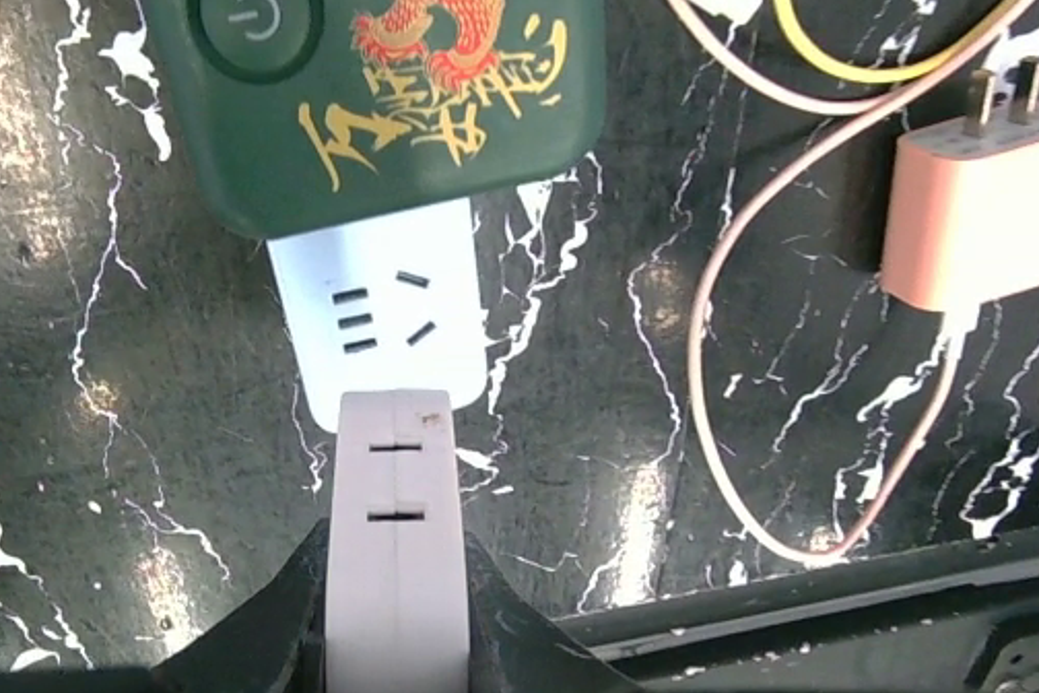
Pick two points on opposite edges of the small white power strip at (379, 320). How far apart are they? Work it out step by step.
True size ≈ 4.3 cm
Opposite edges: (291, 339), (479, 299)
Size in the image = √((479 − 291)² + (339 − 299)²) = 192 px
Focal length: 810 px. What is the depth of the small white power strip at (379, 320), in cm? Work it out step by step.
Distance = focal length × true size / size in the image = 810 × 4.3 / 192 = 18.1 cm
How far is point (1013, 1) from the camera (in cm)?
19.6
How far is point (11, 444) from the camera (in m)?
0.211
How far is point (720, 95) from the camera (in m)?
0.197
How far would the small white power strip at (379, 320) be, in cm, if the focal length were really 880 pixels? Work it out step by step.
Distance = focal length × true size / size in the image = 880 × 4.3 / 192 = 19.7 cm
